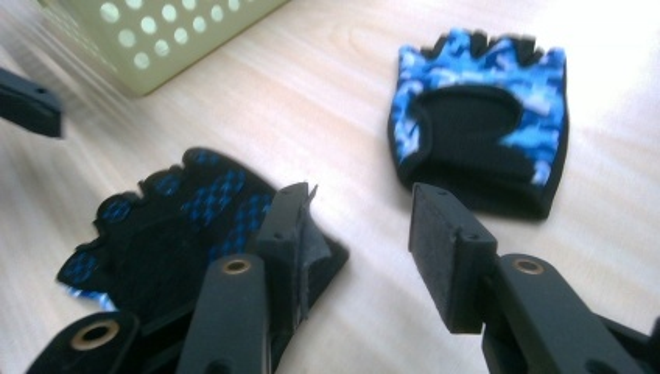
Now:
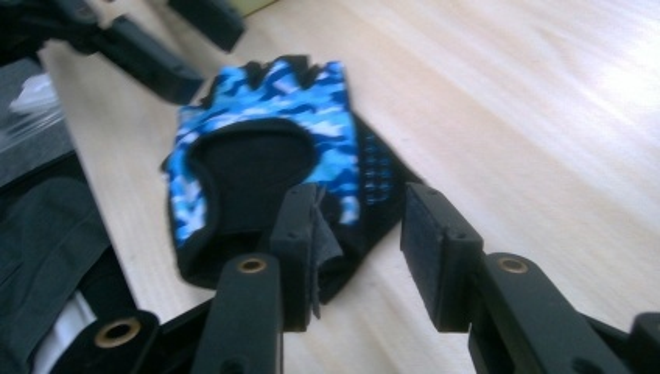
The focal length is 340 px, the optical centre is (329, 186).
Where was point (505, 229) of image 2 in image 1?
hidden
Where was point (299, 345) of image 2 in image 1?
out of view
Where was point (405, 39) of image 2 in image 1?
[312, 92]
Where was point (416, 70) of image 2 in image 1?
[325, 122]
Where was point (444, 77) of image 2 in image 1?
[354, 124]
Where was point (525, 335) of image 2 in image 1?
on the gripper
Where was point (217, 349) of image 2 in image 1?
on the gripper
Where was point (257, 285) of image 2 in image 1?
on the gripper
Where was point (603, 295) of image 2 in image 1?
hidden
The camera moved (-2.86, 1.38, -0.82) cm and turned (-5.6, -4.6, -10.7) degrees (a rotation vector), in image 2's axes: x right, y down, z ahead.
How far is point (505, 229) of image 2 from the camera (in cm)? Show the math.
Match in image 1: hidden, so can't triangulate
Depth by eye ≈ 14.4 cm
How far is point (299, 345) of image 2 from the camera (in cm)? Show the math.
Match in image 1: out of view, so can't triangulate
Depth by eye ≈ 13.0 cm
